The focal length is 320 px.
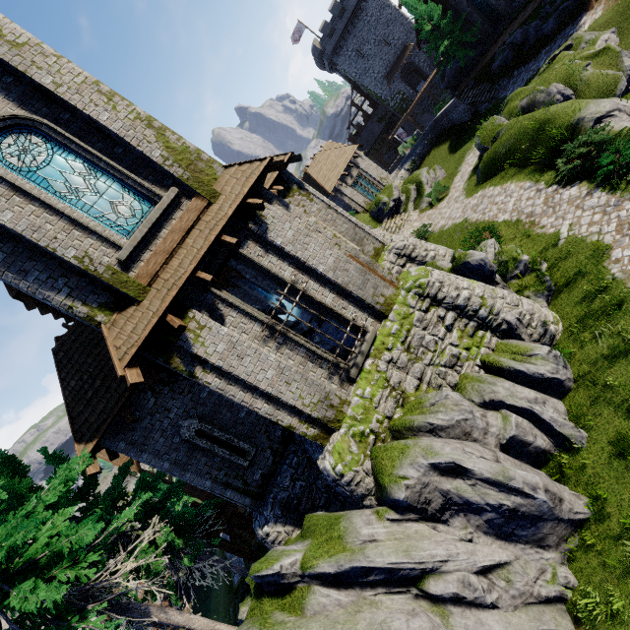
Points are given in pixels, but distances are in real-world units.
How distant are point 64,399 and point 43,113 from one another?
8.14 m

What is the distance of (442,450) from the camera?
7.67 meters

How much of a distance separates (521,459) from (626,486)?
6.71 ft

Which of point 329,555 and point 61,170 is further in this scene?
point 61,170

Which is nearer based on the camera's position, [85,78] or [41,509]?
[41,509]

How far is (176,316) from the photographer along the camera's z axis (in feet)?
26.5

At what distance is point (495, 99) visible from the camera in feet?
89.5

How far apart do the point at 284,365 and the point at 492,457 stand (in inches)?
227

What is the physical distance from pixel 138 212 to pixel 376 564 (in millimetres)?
10395

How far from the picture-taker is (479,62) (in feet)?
103

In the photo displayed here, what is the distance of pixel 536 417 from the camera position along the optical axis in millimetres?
8641

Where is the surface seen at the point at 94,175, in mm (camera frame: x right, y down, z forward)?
(-5784, -3662, 8281)

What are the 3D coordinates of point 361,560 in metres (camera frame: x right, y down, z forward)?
(1.04, 5.45, 6.99)

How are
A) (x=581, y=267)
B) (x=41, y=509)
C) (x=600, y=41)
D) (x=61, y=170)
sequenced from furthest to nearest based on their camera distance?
1. (x=600, y=41)
2. (x=581, y=267)
3. (x=61, y=170)
4. (x=41, y=509)

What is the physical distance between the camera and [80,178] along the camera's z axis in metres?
8.16

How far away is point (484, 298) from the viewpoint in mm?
10242

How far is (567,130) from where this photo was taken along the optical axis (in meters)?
14.3

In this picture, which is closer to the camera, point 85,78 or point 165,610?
point 165,610

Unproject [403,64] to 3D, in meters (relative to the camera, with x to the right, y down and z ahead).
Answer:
(13.38, -38.05, 47.84)

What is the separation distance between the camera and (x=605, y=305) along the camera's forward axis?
960cm

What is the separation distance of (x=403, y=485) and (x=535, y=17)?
36024 mm

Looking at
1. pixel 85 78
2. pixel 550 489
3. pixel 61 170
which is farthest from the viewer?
pixel 85 78

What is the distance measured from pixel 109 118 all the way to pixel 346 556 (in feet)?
39.7
